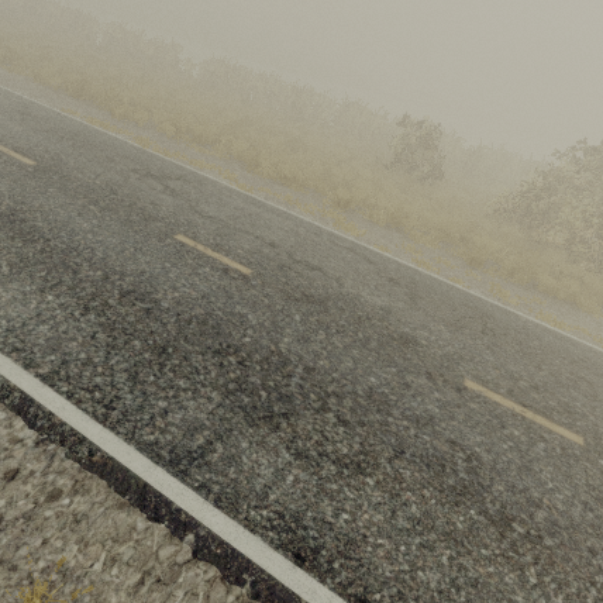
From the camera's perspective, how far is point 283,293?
6.88 metres

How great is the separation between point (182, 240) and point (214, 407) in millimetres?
3652

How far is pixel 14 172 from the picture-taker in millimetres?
7716

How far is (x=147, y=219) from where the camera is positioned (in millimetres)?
7670

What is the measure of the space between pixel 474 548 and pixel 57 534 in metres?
3.50

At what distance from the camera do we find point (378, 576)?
3.74 m

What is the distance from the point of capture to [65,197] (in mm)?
7458

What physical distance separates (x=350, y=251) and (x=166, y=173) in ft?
15.0

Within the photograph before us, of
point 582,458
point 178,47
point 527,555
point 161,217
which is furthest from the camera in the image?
point 178,47

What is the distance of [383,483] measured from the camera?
4487 millimetres

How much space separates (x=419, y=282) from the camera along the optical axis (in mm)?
8973

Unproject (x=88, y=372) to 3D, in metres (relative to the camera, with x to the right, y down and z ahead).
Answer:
(-2.21, 0.72, 4.53)

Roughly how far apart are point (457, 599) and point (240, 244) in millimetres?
5830

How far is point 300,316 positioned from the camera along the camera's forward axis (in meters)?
6.49

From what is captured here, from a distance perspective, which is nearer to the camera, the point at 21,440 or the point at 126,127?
the point at 21,440

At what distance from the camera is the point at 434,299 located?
846 centimetres

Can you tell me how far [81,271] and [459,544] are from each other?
17.5 feet

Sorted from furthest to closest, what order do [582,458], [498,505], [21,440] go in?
[582,458], [498,505], [21,440]

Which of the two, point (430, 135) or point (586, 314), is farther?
point (430, 135)

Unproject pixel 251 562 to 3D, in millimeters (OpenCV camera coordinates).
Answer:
(-400, 2006, 3552)

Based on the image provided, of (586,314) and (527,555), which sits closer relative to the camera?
(527,555)
